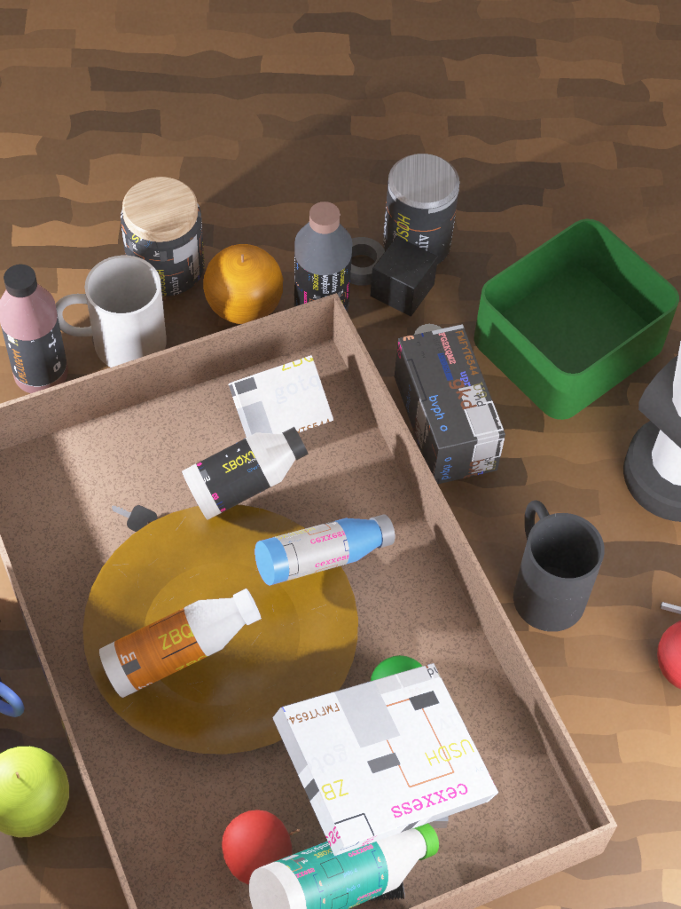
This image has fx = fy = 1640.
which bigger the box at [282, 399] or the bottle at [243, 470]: The bottle
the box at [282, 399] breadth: 0.06 m
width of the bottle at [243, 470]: 0.05 m
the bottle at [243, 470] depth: 1.54 m
